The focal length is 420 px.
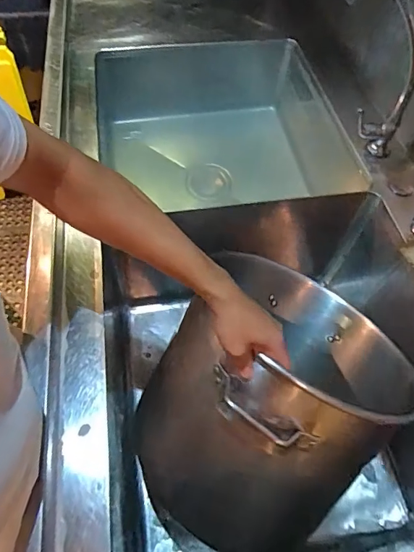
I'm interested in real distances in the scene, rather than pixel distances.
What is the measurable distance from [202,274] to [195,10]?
3.034ft

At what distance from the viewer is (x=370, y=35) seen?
88.4 cm

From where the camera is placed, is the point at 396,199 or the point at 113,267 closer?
the point at 396,199

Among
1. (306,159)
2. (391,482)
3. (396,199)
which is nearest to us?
(396,199)

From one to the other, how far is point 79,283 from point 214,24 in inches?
32.01

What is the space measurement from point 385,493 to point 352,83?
86.4 cm

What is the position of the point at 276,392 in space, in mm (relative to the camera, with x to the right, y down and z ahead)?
(85, 140, 568)

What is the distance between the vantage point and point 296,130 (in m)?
1.054

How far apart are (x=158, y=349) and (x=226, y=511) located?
39.6cm

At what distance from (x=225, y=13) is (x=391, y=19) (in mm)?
458

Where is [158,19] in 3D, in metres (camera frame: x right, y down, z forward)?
(-0.133, -0.702, 1.059)

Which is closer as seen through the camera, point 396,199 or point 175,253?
point 175,253

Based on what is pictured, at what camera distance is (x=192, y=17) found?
1.059 meters

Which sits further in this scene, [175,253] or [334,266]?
[334,266]

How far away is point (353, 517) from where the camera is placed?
86.9cm

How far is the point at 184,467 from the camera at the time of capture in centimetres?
70.8

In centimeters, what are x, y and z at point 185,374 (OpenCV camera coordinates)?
(-3.6, 15.3, 72.0)

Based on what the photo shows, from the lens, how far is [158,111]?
40.63 inches

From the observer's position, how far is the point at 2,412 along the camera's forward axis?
419 millimetres

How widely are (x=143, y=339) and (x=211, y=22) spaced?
0.840 meters

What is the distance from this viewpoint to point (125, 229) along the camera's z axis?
1.511 ft

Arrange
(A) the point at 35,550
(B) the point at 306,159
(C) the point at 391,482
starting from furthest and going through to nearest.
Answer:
(B) the point at 306,159 > (C) the point at 391,482 > (A) the point at 35,550

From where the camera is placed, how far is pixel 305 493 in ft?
2.152
